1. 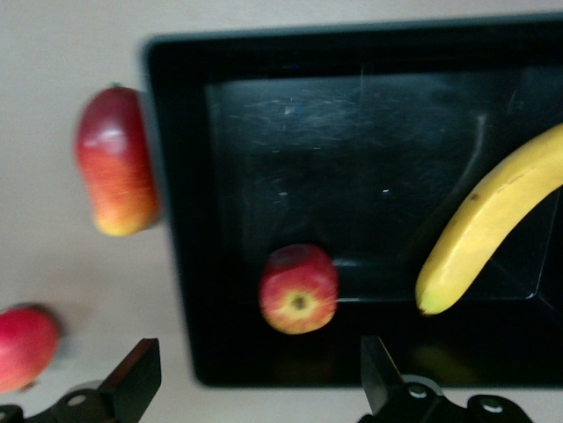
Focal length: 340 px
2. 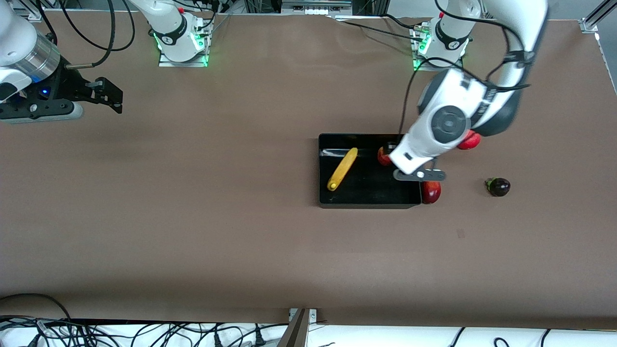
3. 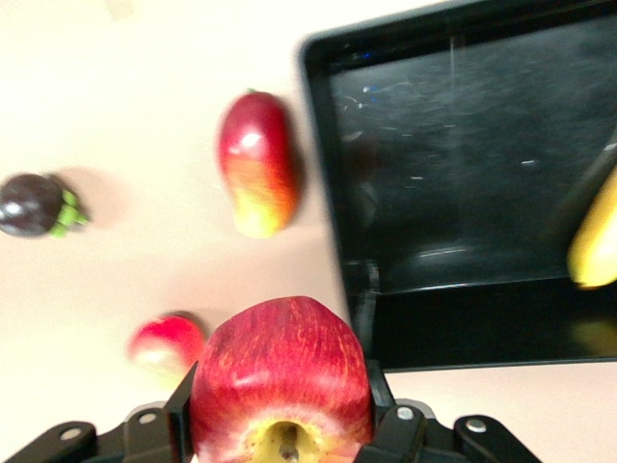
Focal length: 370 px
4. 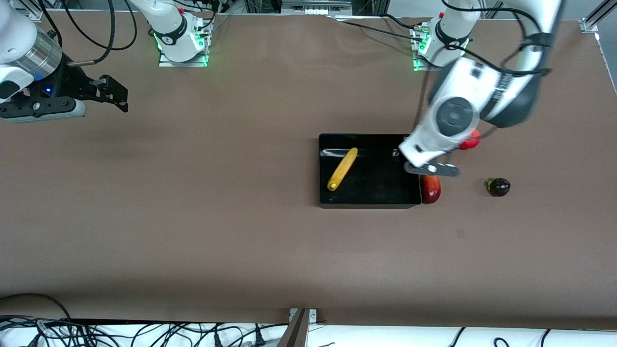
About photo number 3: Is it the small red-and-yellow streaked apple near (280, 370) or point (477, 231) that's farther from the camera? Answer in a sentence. Point (477, 231) is the farther one.
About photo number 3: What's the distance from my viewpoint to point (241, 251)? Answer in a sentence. That's 15.0 in.
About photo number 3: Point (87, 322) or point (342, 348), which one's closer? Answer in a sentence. Pretty sure it's point (342, 348).
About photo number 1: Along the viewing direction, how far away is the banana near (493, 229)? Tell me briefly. 10.6 in from the camera.
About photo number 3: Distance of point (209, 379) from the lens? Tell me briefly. Looks like 4.7 in.
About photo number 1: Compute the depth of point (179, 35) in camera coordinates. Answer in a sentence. Its depth is about 7.0 in.
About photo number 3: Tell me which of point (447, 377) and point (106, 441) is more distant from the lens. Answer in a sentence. That's point (447, 377).
